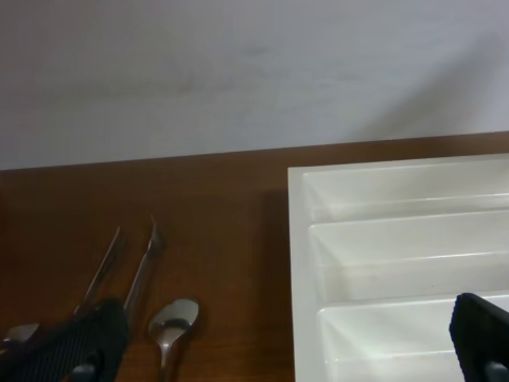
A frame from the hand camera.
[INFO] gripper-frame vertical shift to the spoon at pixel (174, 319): 16.3 centimeters down
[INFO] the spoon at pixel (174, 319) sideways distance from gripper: 10.4 centimeters to the left
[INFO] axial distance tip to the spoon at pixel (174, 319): 15.2 centimeters
